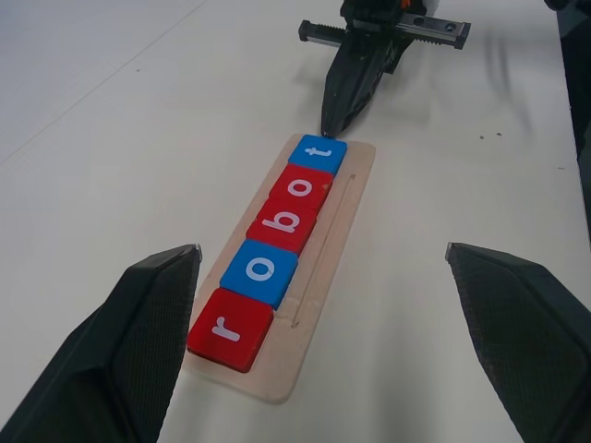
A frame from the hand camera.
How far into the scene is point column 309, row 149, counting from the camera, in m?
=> Estimated at 0.240 meters.
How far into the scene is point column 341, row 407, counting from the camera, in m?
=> Estimated at 0.155 meters.
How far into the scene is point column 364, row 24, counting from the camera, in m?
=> Estimated at 0.252 meters.
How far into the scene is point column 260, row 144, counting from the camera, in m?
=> Estimated at 0.264 meters.
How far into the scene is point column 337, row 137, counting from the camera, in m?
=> Estimated at 0.260 meters.
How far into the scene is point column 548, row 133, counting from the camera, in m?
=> Estimated at 0.262 meters.
